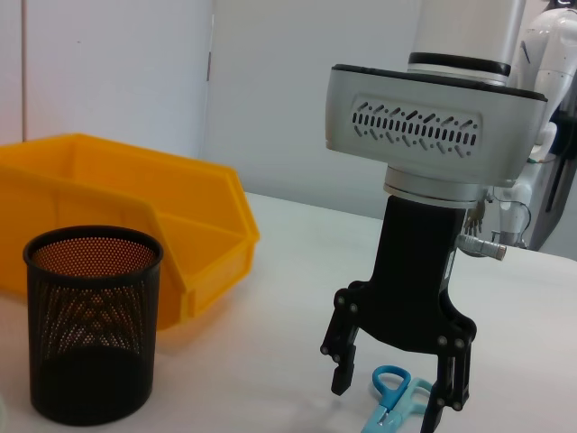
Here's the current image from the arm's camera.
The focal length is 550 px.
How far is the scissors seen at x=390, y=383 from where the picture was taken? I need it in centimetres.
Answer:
About 42.5 centimetres.
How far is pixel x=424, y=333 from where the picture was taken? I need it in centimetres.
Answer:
About 30.5 centimetres.
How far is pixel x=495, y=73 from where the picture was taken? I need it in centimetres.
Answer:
About 25.9 centimetres.
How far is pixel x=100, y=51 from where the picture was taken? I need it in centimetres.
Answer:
About 58.7 centimetres.
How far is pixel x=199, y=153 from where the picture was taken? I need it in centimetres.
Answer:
About 90.1 centimetres.
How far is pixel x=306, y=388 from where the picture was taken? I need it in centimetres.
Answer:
About 40.8 centimetres.
